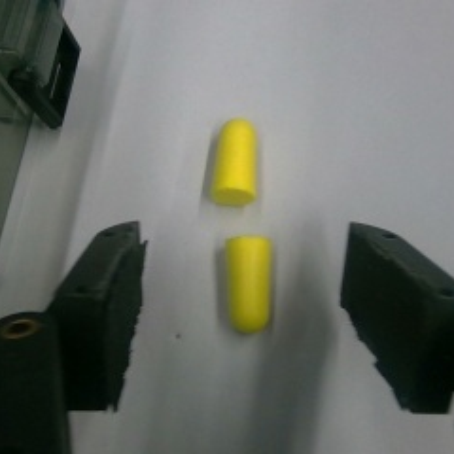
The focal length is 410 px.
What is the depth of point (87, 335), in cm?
6.6
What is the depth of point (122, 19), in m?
0.14
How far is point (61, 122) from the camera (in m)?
0.12
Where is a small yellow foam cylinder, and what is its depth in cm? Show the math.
Position in the image: (233, 169)
Edge pixels: (234, 120), (234, 205)
Span in pixels = 205 - 120 = 85 px
Real span ≈ 2.4 cm
Depth = focal length · real span / span in pixels = 410 · 2.4 / 85 = 11.6 cm
